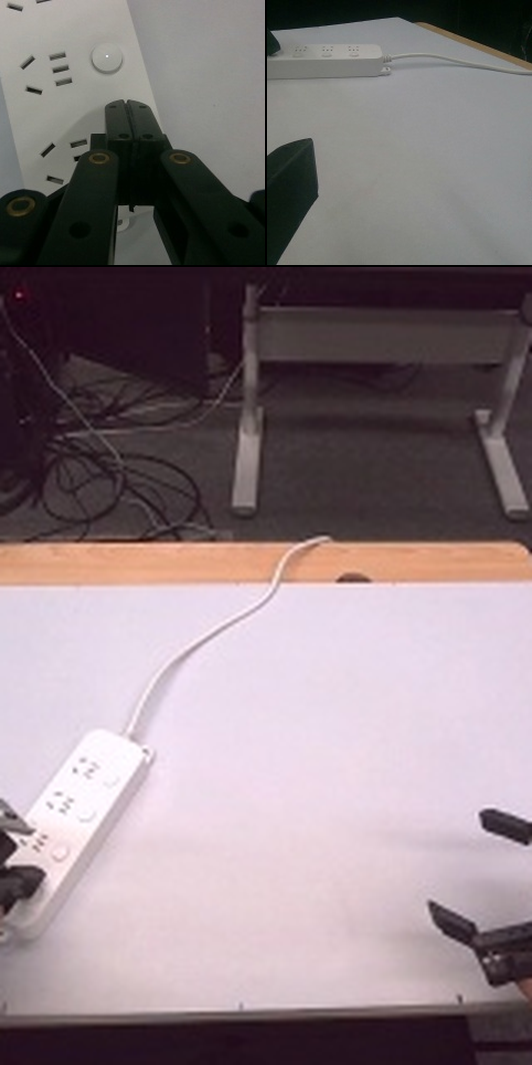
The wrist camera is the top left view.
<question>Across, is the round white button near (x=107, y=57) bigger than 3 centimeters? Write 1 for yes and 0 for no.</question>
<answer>0</answer>
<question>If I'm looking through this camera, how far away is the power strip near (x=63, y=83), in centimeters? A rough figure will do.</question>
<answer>Approximately 12 centimeters.</answer>
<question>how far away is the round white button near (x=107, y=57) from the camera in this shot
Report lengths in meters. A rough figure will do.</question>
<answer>Maybe 0.12 meters.</answer>
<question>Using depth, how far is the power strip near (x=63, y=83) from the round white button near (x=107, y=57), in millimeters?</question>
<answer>Somewhere around 25 millimeters.</answer>
